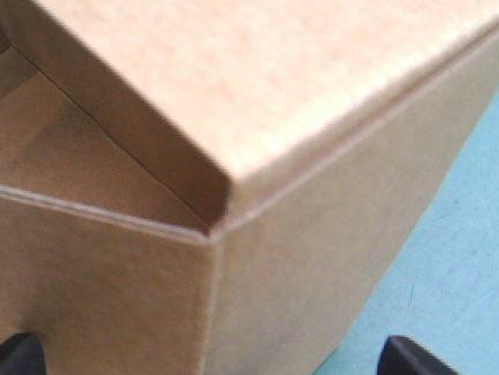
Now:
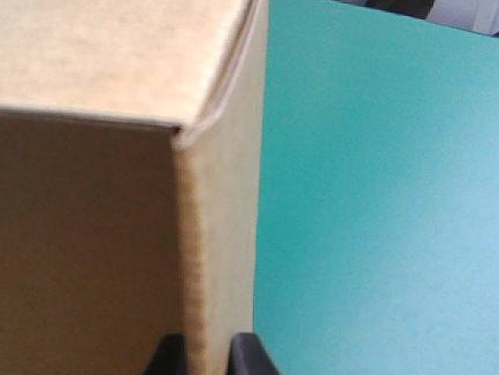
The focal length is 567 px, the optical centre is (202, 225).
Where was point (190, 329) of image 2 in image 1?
moved
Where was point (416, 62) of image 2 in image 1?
out of view
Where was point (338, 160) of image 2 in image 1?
out of view
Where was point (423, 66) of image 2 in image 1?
out of view
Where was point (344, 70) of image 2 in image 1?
out of view
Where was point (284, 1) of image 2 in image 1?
out of view
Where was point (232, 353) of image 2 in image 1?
on the gripper
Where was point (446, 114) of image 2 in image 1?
out of view
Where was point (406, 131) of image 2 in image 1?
out of view
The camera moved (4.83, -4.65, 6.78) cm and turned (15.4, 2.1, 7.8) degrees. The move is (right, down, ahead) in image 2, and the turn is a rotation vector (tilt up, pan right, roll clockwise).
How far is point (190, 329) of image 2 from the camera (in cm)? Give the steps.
Same point in image 1: it moved, so can't triangulate
Depth ≈ 8.3 cm
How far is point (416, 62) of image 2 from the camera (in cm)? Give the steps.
Same point in image 1: out of view, so can't triangulate
Depth ≈ 38.9 cm
